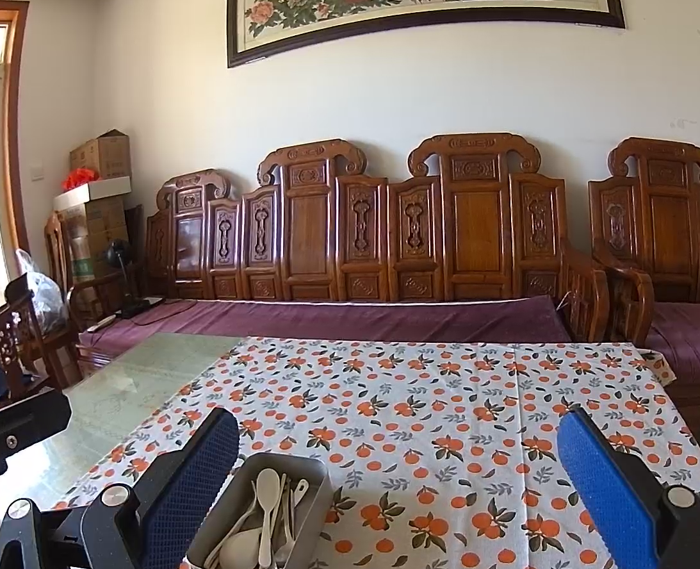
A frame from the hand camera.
Which would the camera see as farther away: pixel <523, 339> or pixel <620, 188>?
[a] pixel <523, 339>
[b] pixel <620, 188>
=> [b] pixel <620, 188>
Which would the camera see as farther away: pixel <415, 439> or pixel <138, 304>?
[a] pixel <138, 304>
[b] pixel <415, 439>
=> [a] pixel <138, 304>
Which would the camera see as farther away: pixel <355, 557> or pixel <686, 61>?
[a] pixel <686, 61>
[b] pixel <355, 557>
=> [a] pixel <686, 61>
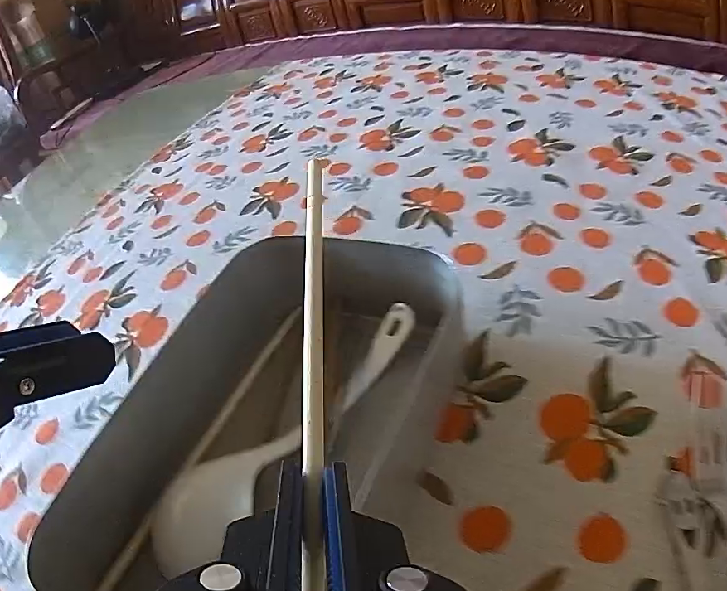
Which would the camera see as farther away: pixel <129, 525> or pixel <138, 320>?
[a] pixel <129, 525>
[b] pixel <138, 320>
=> [b] pixel <138, 320>
Which would the camera see as farther away: pixel <557, 115> or pixel <255, 385>?
[a] pixel <255, 385>
[b] pixel <557, 115>
=> [b] pixel <557, 115>
Which would the camera see as farther away: pixel <378, 525> or pixel <655, 220>?
[a] pixel <655, 220>
[b] pixel <378, 525>
=> [a] pixel <655, 220>
